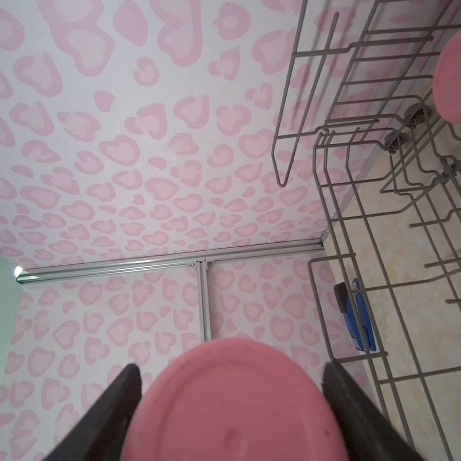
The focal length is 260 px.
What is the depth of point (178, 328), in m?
0.749
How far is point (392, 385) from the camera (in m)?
0.339
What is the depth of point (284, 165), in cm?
56.5
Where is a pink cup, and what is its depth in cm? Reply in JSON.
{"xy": [232, 404], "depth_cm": 7.3}
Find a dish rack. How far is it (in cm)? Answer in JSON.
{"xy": [445, 344], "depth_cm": 40.2}
